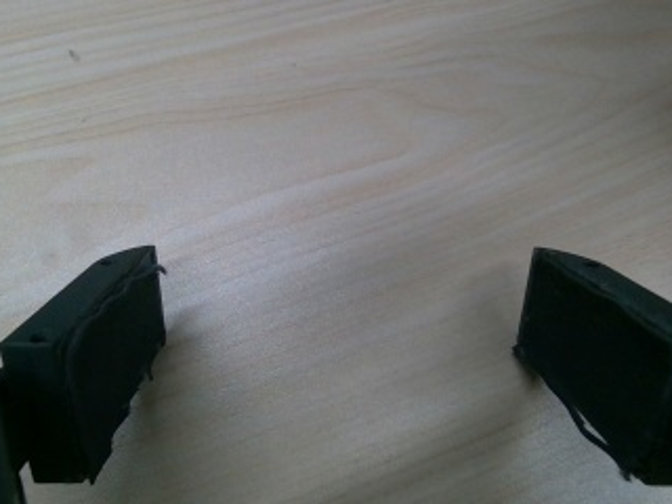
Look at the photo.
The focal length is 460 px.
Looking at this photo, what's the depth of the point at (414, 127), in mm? about 136mm
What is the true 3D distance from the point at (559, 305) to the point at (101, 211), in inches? about 4.3in
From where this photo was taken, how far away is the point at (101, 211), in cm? about 11.6cm
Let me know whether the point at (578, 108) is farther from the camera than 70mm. yes
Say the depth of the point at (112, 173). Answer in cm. about 12.2cm
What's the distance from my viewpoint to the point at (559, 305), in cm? about 8.3cm
